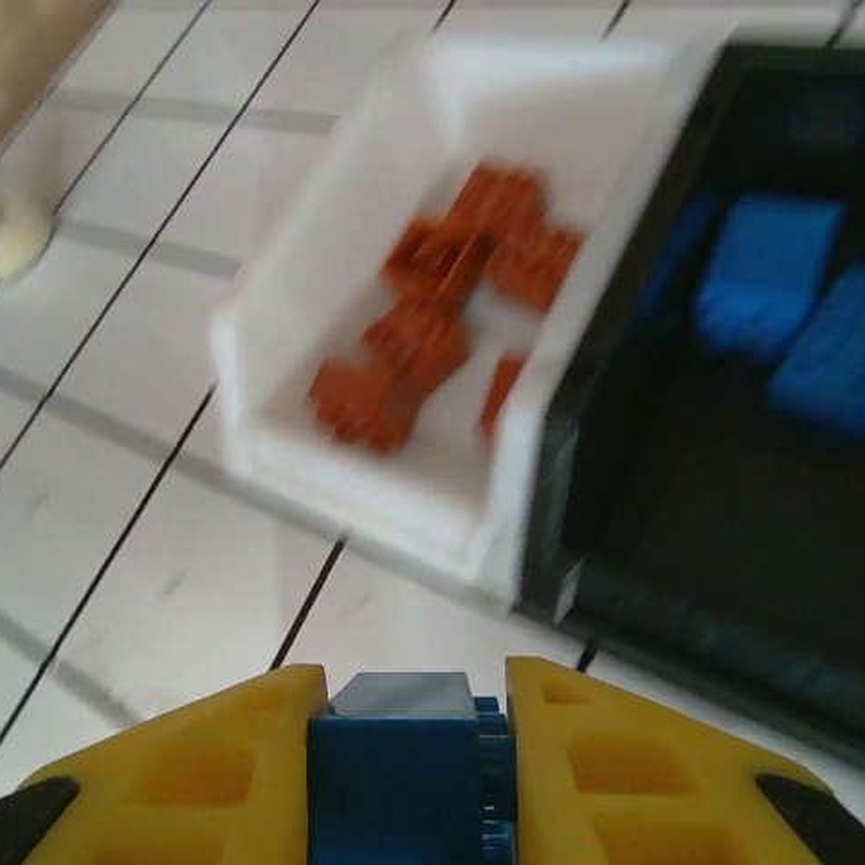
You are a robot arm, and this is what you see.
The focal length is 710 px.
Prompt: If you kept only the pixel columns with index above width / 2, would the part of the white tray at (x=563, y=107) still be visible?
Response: Yes.

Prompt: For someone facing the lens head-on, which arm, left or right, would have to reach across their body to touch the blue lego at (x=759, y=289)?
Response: Right.

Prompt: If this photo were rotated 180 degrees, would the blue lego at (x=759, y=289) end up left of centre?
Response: Yes.

